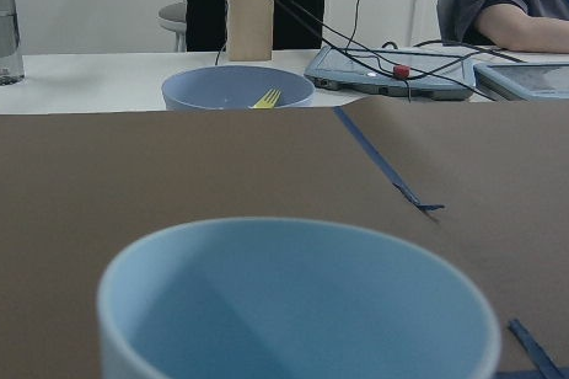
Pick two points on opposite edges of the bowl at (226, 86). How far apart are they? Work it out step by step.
Real span ≈ 19.5 cm
Edge pixels: (162, 88), (312, 85)
Span in the image = √((312 - 162)² + (88 - 85)²) = 150 px
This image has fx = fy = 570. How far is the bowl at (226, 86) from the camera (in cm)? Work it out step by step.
Depth = focal length × real span / span in the image = 570 × 19.5 / 150 = 74.1 cm
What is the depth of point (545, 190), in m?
0.458
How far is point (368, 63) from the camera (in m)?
1.080
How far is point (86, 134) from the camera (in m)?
0.566
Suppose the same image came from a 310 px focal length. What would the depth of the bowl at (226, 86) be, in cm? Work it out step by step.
Depth = focal length × real span / span in the image = 310 × 19.5 / 150 = 40.3 cm
